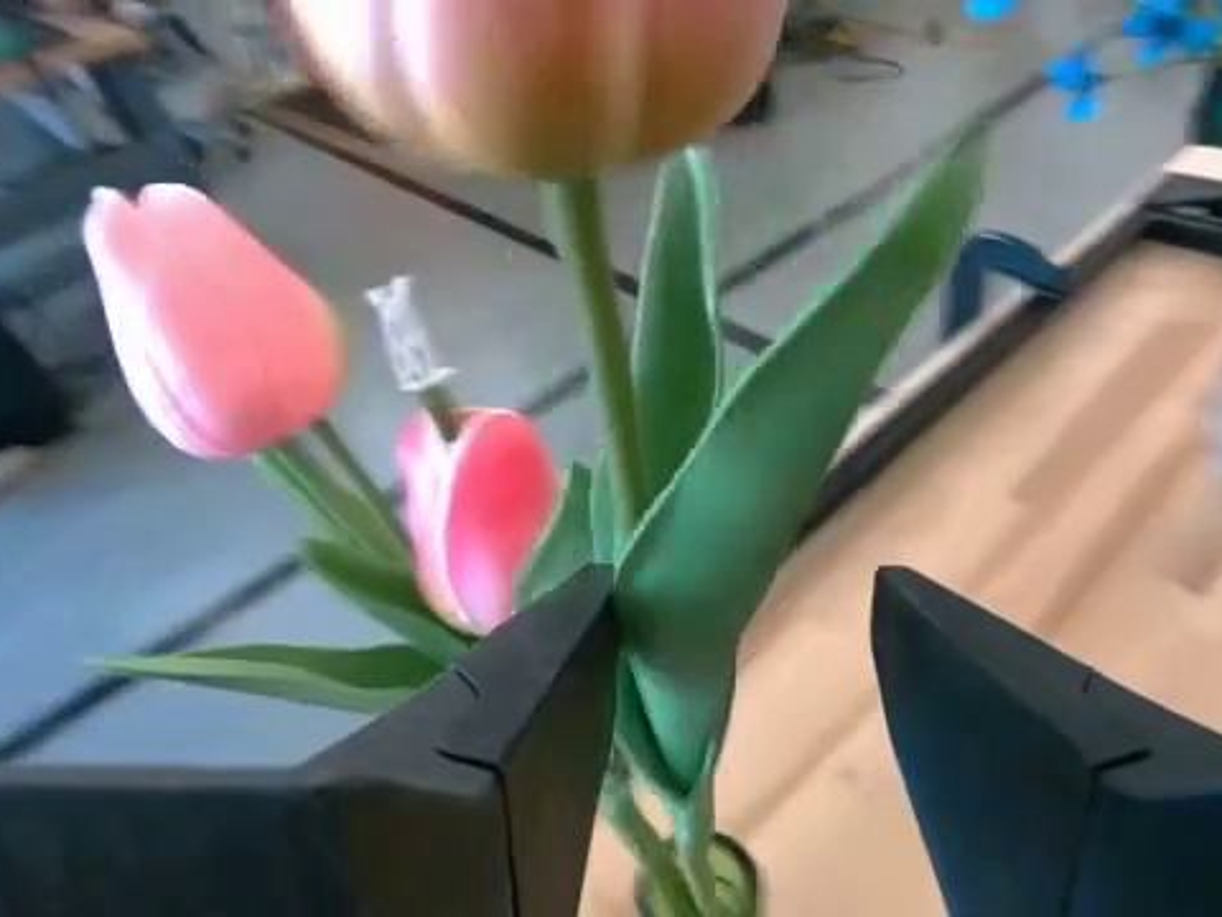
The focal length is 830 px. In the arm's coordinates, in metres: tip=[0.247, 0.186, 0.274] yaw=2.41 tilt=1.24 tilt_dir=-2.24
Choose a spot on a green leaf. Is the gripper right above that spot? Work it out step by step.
Green leaf: at (711, 543)
Spot straight below the gripper: (756, 609)
Offset right in the image ≈ -0.004 m
Offset up in the image ≈ -0.003 m
Image right, in the arm's axes = (cos(yaw), sin(yaw)) = (cos(2.41), sin(2.41)) = (-0.744, 0.668)
Image up, in the arm's axes = (-sin(yaw), cos(yaw)) = (-0.668, -0.744)
Move = offset right × image right + offset up × image up = -0.004 × (-0.744, 0.668) + (-0.003) × (-0.668, -0.744) = (0.005, 0.000) m
Target = tip + move = (0.247, 0.186) + (0.005, 0.000) = (0.252, 0.186) m
Length of the move = √(0.005² + 0.000²) = 0.005 m
Lined up (within 0.02 m)? 0.005 < 0.02, so yes
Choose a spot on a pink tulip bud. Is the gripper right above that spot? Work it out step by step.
Pink tulip bud: at (535, 87)
Spot straight below the gripper: (756, 609)
Offset right in the image ≈ -0.011 m
Offset up in the image ≈ 0.005 m
Image right, in the arm's axes = (cos(yaw), sin(yaw)) = (cos(2.41), sin(2.41)) = (-0.744, 0.668)
Image up, in the arm's axes = (-sin(yaw), cos(yaw)) = (-0.668, -0.744)
Move = offset right × image right + offset up × image up = -0.011 × (-0.744, 0.668) + 0.005 × (-0.668, -0.744) = (0.005, -0.011) m
Target = tip + move = (0.247, 0.186) + (0.005, -0.011) = (0.252, 0.175) m
Length of the move = √(0.005² + (-0.011)²) = 0.012 m
Lined up (within 0.02 m)? 0.012 < 0.02, so yes
